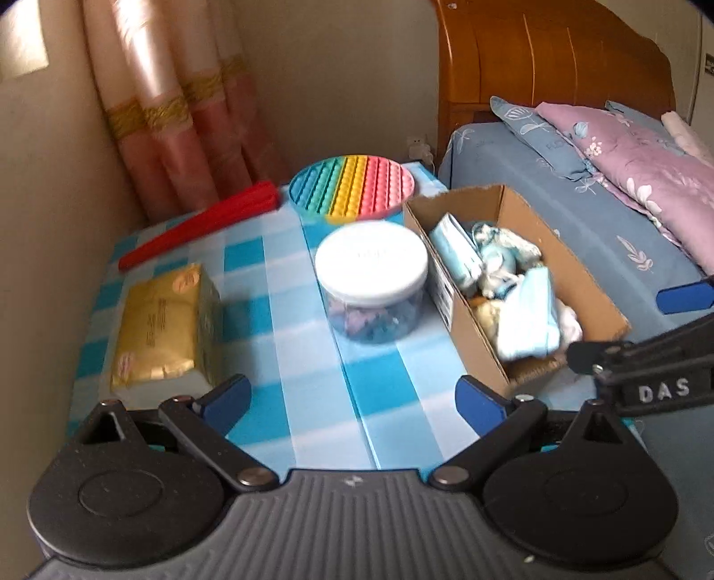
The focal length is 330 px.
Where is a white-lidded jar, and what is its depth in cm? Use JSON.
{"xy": [370, 267], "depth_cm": 27.8}
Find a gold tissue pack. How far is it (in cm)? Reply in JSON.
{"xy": [169, 333], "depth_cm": 25.7}
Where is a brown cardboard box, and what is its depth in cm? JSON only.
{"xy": [499, 204], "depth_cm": 37.5}
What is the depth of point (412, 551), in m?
0.041
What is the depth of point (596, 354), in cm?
14.0
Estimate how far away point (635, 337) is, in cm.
47.8
